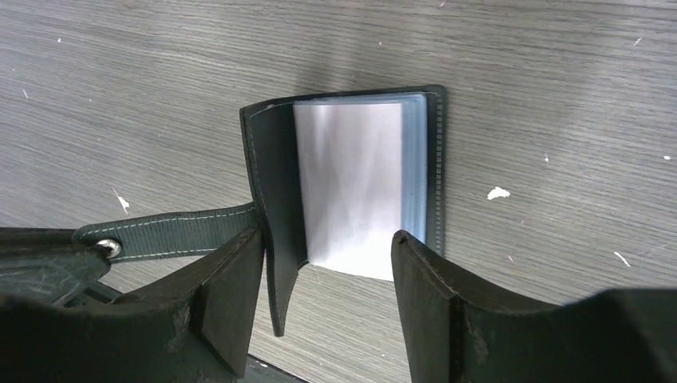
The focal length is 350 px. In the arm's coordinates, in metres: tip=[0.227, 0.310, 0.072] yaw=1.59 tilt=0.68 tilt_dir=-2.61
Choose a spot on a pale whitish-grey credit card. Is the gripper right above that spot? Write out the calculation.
Pale whitish-grey credit card: pixel (348, 175)
Spot straight below the gripper: (361, 204)
Error right in the picture ≈ -0.007 m
Error up in the picture ≈ 0.016 m
Picture right, in the arm's axes = (cos(yaw), sin(yaw)) = (cos(1.59), sin(1.59)) = (-0.019, 1.000)
Picture up, in the arm's axes = (-sin(yaw), cos(yaw)) = (-1.000, -0.019)
Move = error right × picture right + error up × picture up = -0.007 × (-0.019, 1.000) + 0.016 × (-1.000, -0.019) = (-0.016, -0.007) m
New position = tip + move = (0.227, 0.310) + (-0.016, -0.007) = (0.211, 0.303) m
Length of the move = √((-0.016)² + (-0.007)²) = 0.017 m
Lined up (within 0.02 m)? 0.017 < 0.02, so yes
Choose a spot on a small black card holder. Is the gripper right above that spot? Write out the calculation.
Small black card holder: pixel (275, 167)
Spot straight below the gripper: (361, 204)
Error right in the picture ≈ -0.028 m
Error up in the picture ≈ 0.027 m
Picture right, in the arm's axes = (cos(yaw), sin(yaw)) = (cos(1.59), sin(1.59)) = (-0.019, 1.000)
Picture up, in the arm's axes = (-sin(yaw), cos(yaw)) = (-1.000, -0.019)
Move = error right × picture right + error up × picture up = -0.028 × (-0.019, 1.000) + 0.027 × (-1.000, -0.019) = (-0.026, -0.029) m
New position = tip + move = (0.227, 0.310) + (-0.026, -0.029) = (0.201, 0.281) m
Length of the move = √((-0.026)² + (-0.029)²) = 0.039 m
Lined up (within 0.02 m)? 0.039 ≥ 0.02, so no
